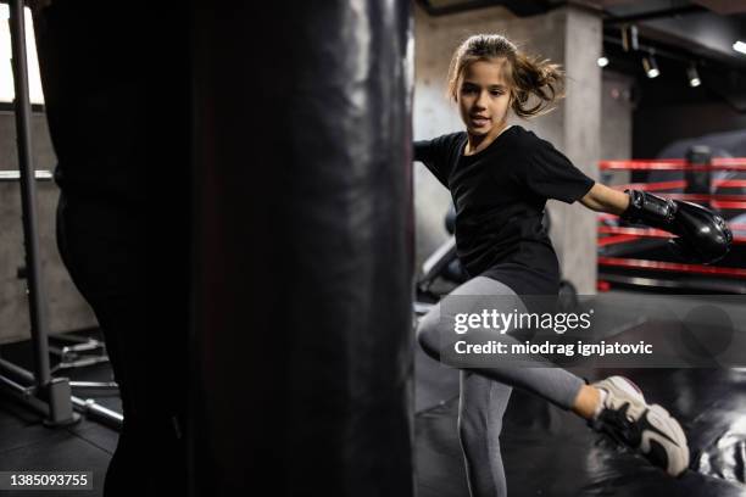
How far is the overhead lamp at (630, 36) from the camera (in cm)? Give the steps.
Opposite edges: (627, 24), (629, 51)
Real span ~ 21.9 cm
Apparent span = sqrt((629 - 627)**2 + (51 - 24)**2) = 27 px
Focal length ~ 680 px
Distance = focal length * real span / apparent span = 680 * 21.9 / 27 = 551.6 cm
